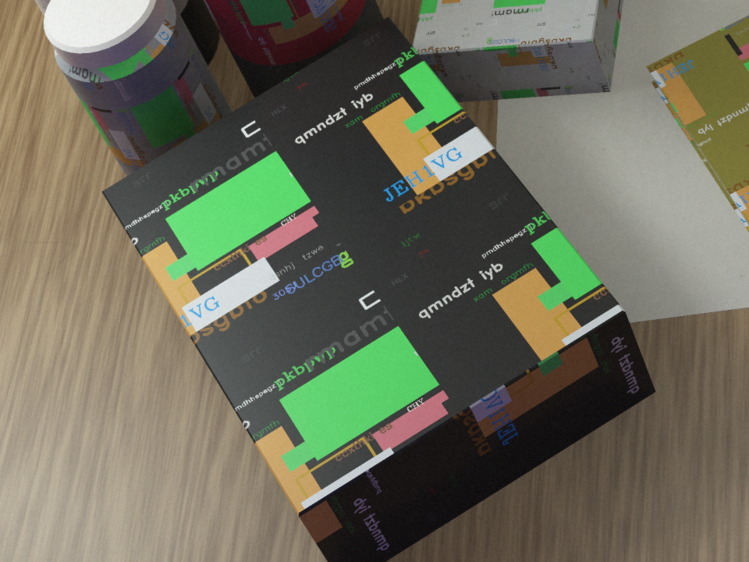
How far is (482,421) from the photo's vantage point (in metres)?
0.975

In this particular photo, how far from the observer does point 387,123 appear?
1.071m

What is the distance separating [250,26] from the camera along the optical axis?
1.126 metres

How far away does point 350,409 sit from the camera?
98.3 centimetres

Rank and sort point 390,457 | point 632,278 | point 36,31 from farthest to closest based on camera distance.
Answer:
point 36,31, point 632,278, point 390,457

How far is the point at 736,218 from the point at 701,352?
72 mm

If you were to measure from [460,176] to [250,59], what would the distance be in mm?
160

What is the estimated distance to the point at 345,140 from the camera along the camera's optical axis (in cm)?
107.3

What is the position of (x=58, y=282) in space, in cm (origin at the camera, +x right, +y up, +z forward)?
(-15.4, -0.1, 116.1)

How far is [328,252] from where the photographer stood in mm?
1037

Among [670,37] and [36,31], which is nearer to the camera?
[670,37]

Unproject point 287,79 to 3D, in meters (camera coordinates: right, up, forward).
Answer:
(-0.041, 0.094, 1.107)

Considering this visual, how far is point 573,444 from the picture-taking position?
1.015 m

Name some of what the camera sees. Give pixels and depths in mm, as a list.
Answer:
- jar (135, 74): 1103 mm

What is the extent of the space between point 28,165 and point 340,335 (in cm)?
27.6

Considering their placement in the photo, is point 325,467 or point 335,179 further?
point 335,179

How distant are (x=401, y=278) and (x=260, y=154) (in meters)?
0.109

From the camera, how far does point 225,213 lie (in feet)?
3.508
